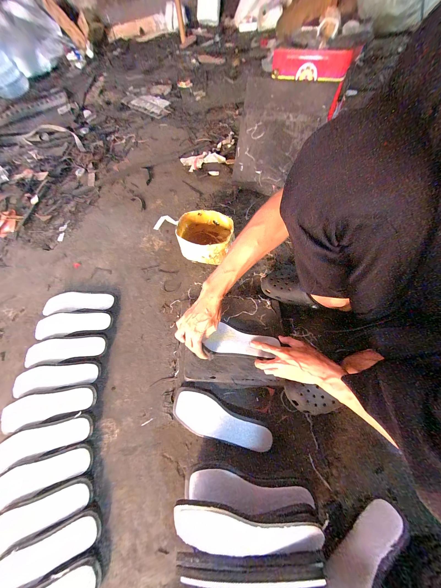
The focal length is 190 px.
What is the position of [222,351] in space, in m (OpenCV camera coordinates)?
(0.004, 0.158, 0.520)

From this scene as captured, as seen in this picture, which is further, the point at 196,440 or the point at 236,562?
the point at 196,440

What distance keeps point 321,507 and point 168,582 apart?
35.0 centimetres

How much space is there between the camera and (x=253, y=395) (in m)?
0.501

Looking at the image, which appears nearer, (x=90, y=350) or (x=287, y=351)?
(x=287, y=351)

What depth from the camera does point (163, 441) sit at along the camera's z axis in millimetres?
486

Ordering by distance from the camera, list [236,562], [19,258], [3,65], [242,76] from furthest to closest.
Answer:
1. [242,76]
2. [3,65]
3. [19,258]
4. [236,562]

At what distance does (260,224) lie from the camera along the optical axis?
0.374 m

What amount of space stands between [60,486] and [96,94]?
6.795ft

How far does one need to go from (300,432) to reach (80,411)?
1.898ft

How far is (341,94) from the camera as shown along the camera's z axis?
66.1cm

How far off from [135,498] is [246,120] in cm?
131.4

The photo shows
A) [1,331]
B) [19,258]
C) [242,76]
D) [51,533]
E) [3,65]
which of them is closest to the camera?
[51,533]

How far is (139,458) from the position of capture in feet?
1.558

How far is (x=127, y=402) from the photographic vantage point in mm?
524

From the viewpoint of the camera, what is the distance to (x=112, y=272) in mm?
721

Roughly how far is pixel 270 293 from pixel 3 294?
959mm

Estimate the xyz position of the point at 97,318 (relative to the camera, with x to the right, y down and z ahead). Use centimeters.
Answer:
(-40.1, 7.9, 62.0)

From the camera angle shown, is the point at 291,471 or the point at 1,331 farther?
the point at 1,331

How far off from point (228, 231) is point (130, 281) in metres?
0.400

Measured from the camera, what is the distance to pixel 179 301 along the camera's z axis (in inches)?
25.26

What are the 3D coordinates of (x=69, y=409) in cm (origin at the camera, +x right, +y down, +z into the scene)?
(-41.0, 31.3, 51.4)

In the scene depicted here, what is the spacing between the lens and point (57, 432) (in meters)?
0.488
